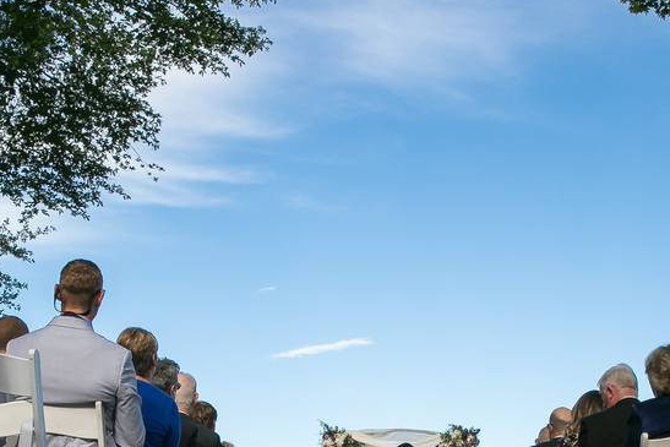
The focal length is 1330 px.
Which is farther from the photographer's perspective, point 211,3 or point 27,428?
point 211,3

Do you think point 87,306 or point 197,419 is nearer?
point 87,306

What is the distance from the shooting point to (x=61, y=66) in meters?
21.8

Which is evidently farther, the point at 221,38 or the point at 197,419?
the point at 221,38

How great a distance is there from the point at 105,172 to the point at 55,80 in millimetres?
1756

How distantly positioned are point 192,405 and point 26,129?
37.2 feet

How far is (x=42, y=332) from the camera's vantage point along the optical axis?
7.36m

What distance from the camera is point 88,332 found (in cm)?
740

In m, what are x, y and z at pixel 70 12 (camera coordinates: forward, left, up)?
(19.94, 3.90, 3.10)

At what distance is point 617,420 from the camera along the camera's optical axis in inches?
380

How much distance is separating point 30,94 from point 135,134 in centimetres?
188

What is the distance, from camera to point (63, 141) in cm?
2207

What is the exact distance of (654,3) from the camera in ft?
57.5

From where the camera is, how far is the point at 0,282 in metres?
22.2

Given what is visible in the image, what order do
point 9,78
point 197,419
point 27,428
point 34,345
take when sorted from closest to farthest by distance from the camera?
point 27,428 → point 34,345 → point 197,419 → point 9,78

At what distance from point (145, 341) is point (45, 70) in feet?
45.2

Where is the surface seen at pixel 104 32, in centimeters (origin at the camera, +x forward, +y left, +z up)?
(2088, 356, 295)

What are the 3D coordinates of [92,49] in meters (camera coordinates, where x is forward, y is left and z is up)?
(20.95, 3.76, 2.69)

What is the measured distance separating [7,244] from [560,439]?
12.9 meters

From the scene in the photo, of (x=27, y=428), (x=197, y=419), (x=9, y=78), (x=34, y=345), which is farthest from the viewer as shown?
(x=9, y=78)

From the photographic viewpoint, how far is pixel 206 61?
22.3m

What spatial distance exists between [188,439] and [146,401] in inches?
70.2

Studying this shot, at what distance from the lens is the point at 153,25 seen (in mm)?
21812
